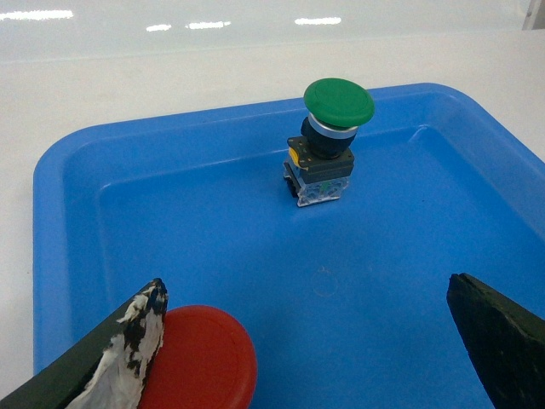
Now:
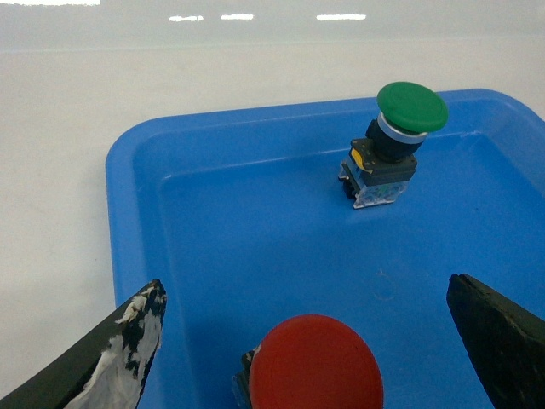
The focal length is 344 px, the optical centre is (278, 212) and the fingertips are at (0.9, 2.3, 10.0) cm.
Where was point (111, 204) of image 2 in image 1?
[36, 217]
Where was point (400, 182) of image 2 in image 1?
[341, 178]
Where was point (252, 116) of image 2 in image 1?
[193, 119]
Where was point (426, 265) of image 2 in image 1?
[369, 259]
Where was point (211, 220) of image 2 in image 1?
[152, 228]
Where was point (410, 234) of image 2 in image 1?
[355, 229]
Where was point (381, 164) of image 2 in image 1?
[317, 160]
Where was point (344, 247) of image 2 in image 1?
[286, 246]
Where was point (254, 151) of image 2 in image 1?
[197, 154]
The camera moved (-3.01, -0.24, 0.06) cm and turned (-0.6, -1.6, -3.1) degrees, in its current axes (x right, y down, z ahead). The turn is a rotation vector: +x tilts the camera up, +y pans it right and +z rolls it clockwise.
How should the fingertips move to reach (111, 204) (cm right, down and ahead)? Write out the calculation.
Same point in image 1: (36, 217)
Lens distortion: small
Without the rotation = (36, 217) rotated by (0.6, 1.6, 3.1) degrees = (50, 201)
Shift in x = 50 - 111 = -61 px
Pixels from centre = 50 - 278 = -228 px
Depth = (focal length · move right - pixels from centre · move ahead) / shift = (344 · (-3.01) - (-228) · 0.06) / (-61) = (-1035.44 - (-13.68)) / (-61) = -1021.76 / (-61) = 16.8 cm
Right of the camera = (x - centre x) · depth / focal length = (111 - 278) · 16.8 / 344 = -8.2 cm
Down from the camera = (y - centre y) · depth / focal length = (204 - 212) · 16.8 / 344 = -0.4 cm
Offset = (right, down, depth) - fingertips = (-8.2, -0.4, 16.8) - (0.9, 2.3, 10.0) = (-9.1, -2.7, 6.8) cm
If I closed now, would that point be between the fingertips? no
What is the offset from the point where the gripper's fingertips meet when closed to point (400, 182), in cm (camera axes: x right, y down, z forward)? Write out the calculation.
Same point in image 1: (341, 178)
Lens distortion: small
Without the rotation = (341, 178) rotated by (0.6, 1.6, 3.1) degrees = (353, 178)
Shift in x = 353 - 400 = -47 px
Pixels from centre = 353 - 278 = 75 px
Depth = (focal length · move right - pixels from centre · move ahead) / shift = (344 · (-3.01) - 75 · 0.06) / (-47) = (-1035.44 - 4.5) / (-47) = -1039.94 / (-47) = 22.1 cm
Right of the camera = (x - centre x) · depth / focal length = (400 - 278) · 22.1 / 344 = 7.8 cm
Down from the camera = (y - centre y) · depth / focal length = (182 - 212) · 22.1 / 344 = -1.9 cm
Offset = (right, down, depth) - fingertips = (7.8, -1.9, 22.1) - (0.9, 2.3, 10.0) = (6.9, -4.2, 12.1) cm
If I closed now, would that point be between the fingertips? no
